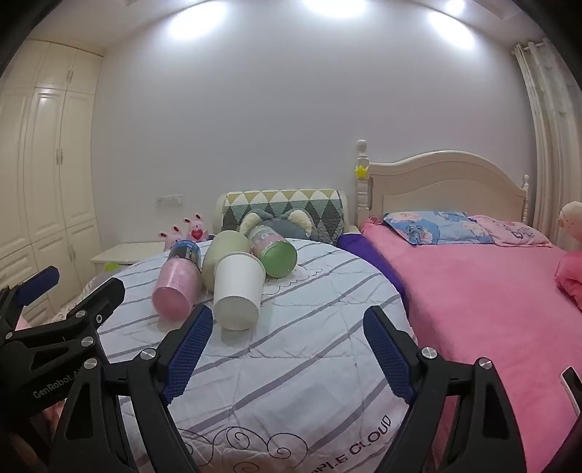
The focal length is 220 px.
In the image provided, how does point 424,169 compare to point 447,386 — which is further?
point 424,169

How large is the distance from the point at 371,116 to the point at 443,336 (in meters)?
1.238

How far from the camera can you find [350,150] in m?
1.199

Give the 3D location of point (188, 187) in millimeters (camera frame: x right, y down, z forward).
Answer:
(-653, -415, 1358)

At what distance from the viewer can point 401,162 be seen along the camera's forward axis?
1.160 m

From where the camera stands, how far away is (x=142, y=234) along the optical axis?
4.965 feet

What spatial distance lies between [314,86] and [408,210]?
960mm

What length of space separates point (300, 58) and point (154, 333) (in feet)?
4.986

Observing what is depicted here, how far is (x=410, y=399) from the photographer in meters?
0.056

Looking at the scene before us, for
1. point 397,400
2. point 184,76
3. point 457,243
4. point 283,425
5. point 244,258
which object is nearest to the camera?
point 283,425

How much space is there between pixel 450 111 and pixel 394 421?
1756 millimetres

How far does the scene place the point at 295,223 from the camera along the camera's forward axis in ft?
3.539

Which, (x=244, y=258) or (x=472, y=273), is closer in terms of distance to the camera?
(x=244, y=258)

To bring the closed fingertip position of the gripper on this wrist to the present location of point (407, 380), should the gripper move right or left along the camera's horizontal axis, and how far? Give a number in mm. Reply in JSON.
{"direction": "right", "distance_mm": 42}

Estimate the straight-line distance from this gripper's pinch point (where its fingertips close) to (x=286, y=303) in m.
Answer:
0.169

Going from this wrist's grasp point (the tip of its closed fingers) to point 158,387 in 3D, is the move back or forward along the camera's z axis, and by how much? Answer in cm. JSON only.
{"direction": "back", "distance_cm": 7.3}

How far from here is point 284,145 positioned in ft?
4.014

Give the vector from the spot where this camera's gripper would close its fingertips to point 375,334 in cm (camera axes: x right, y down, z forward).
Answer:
(4.2, 0.4, -3.3)

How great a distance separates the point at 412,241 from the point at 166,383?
3.498ft

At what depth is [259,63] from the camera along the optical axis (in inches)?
40.73

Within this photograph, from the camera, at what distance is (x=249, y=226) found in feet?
3.606

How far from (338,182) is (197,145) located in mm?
920

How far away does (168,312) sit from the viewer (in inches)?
9.97

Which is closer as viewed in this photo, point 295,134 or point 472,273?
point 472,273

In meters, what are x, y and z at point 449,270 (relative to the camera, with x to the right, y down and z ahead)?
(0.590, 0.077, 0.654)

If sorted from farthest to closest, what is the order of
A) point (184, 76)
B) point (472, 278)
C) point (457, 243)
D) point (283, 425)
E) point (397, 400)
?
1. point (184, 76)
2. point (457, 243)
3. point (472, 278)
4. point (397, 400)
5. point (283, 425)

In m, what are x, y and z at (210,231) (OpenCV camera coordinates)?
(-0.493, -0.119, 1.402)
